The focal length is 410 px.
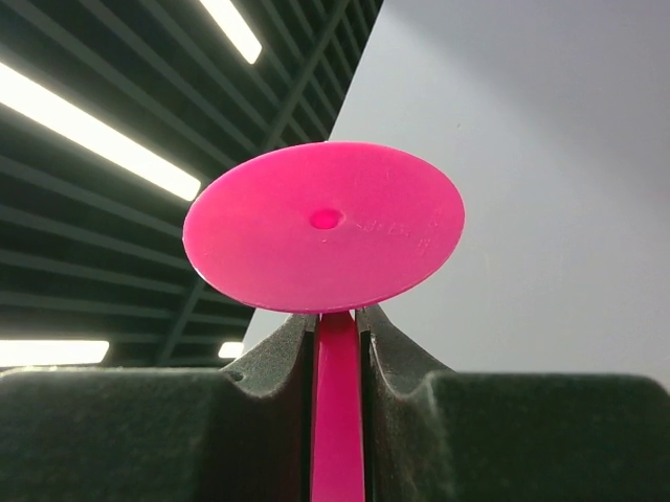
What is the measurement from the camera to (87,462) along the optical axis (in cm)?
3.1

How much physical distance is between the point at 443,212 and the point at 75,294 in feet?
7.478

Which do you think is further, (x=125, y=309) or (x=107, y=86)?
(x=125, y=309)

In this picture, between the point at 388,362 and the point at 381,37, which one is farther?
the point at 381,37

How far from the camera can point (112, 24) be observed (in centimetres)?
152.9

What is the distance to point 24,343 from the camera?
5.748 feet

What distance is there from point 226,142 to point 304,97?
65.8 cm

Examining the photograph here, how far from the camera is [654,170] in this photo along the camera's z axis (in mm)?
575

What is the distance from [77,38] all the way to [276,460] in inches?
74.60

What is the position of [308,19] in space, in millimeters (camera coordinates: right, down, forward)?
(-197, -1388, 2383)

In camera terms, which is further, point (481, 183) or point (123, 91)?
point (123, 91)

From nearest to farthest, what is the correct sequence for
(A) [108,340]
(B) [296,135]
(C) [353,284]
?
(C) [353,284], (A) [108,340], (B) [296,135]

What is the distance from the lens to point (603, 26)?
623 mm

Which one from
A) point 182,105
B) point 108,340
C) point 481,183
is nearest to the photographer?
point 481,183

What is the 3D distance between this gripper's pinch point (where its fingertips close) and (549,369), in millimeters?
549

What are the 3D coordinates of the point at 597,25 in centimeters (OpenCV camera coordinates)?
(39.4, -35.7, 62.7)

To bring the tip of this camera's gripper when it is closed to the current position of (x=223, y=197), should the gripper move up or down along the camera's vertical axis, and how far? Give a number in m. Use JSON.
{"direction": "up", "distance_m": 0.035}

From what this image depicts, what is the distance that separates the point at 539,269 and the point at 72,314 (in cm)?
213.1

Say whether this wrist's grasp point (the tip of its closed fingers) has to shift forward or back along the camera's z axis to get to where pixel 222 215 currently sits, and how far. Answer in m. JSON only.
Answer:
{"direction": "back", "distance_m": 0.020}

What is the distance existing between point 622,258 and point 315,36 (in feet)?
7.946

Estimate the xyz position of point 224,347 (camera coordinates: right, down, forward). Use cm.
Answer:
(-90.6, 70.4, 316.7)

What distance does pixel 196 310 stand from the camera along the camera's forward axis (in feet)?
8.823

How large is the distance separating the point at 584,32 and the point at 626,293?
40.6cm

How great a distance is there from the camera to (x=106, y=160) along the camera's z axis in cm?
171.5

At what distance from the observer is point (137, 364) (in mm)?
2511

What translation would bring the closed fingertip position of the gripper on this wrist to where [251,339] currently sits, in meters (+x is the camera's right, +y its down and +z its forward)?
(-0.170, 0.141, 0.630)

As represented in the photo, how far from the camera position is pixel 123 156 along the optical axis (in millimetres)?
1754
